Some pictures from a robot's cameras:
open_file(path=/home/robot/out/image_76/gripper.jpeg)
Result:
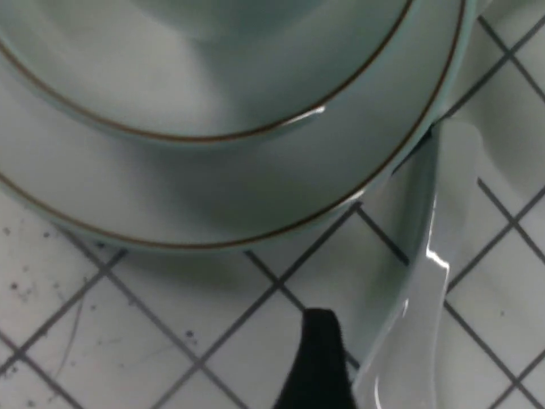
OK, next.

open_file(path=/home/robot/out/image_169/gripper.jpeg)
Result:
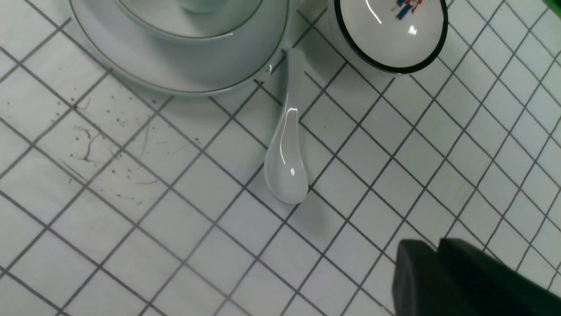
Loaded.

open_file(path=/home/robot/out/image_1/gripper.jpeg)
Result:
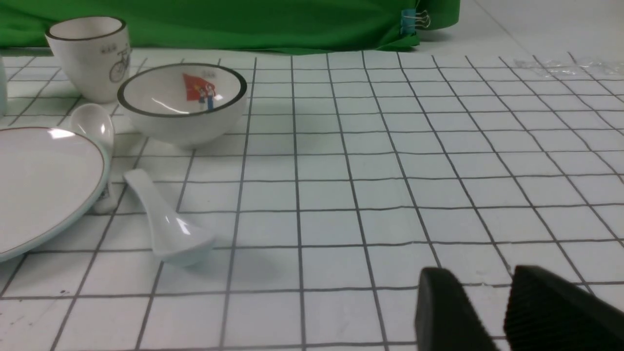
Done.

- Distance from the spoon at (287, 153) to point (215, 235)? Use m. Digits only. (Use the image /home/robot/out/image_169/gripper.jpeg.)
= 0.095
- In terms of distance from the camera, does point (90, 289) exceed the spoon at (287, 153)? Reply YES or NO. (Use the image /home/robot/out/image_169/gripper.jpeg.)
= NO
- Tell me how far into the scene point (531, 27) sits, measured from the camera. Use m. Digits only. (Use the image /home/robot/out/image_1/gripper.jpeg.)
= 0.732
